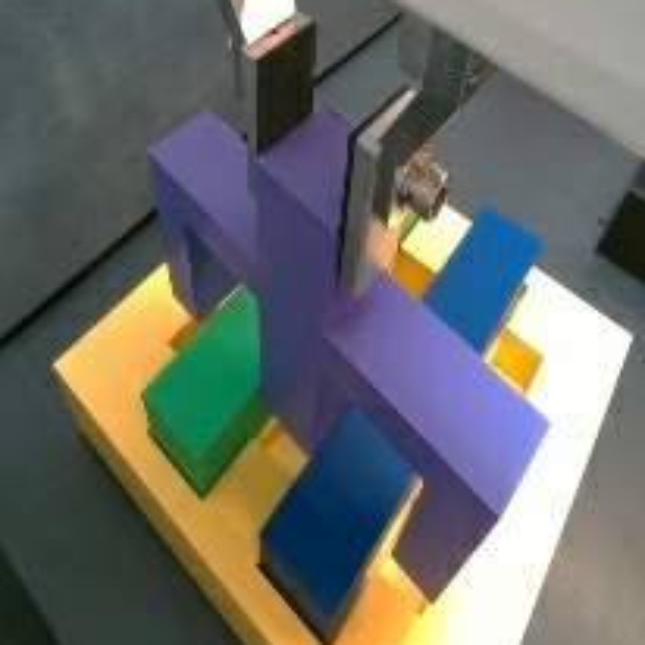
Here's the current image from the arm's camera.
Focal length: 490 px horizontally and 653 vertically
The spot at pixel <277, 446> is more remote from the camera than the spot at pixel <164, 477> by 44 mm.
The distance from the camera to the spot at pixel <264, 104> is 134 mm.
The estimated depth of the spot at pixel <361, 211> from the camera is 119 mm.
In this image, the depth of the spot at pixel <608, 289> is roughly 389 mm.
In this image, the depth of the spot at pixel <468, 242> is roughly 278 mm.
